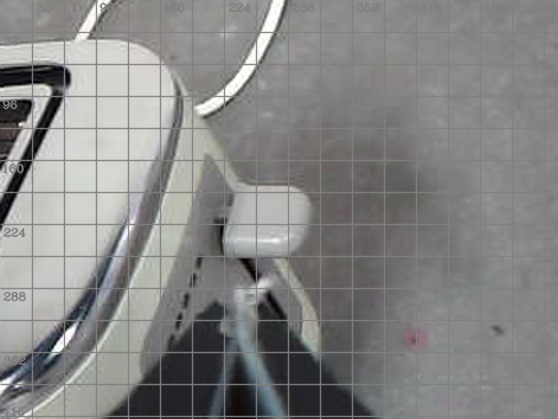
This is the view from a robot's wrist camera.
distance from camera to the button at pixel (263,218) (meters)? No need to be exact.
0.32 m
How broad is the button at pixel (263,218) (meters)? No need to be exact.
0.03 m
